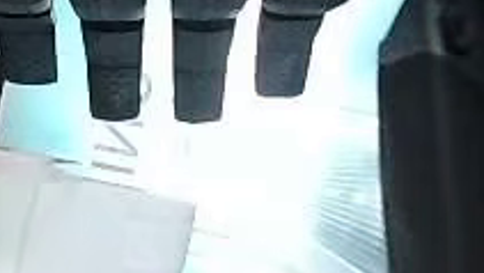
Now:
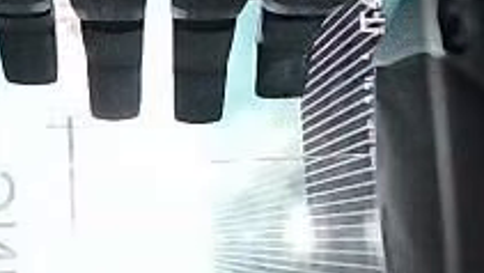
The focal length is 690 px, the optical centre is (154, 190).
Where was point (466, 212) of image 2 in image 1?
on the gripper
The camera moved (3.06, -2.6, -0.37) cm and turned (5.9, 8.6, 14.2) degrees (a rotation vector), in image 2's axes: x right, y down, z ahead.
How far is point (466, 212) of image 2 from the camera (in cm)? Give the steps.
Match in image 1: it moves with the camera, so can't triangulate
Depth ≈ 6.4 cm
